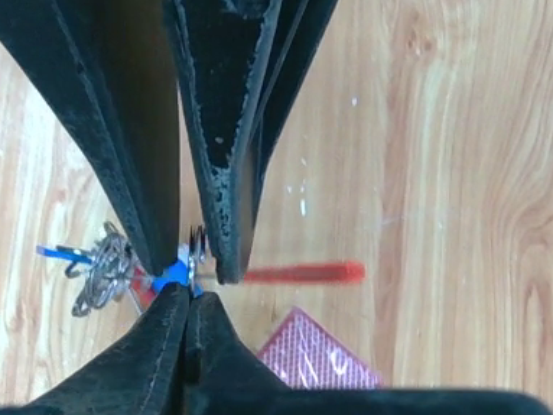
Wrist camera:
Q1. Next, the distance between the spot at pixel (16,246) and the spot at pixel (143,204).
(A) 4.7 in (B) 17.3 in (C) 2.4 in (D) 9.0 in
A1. D

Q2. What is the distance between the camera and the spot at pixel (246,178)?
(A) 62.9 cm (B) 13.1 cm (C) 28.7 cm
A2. B

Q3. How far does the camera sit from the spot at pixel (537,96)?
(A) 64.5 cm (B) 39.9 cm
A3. B

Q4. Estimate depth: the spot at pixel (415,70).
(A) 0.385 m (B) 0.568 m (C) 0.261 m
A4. A

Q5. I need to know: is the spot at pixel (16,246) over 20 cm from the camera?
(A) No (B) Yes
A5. B

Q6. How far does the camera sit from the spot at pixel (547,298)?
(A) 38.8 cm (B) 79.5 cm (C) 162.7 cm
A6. A

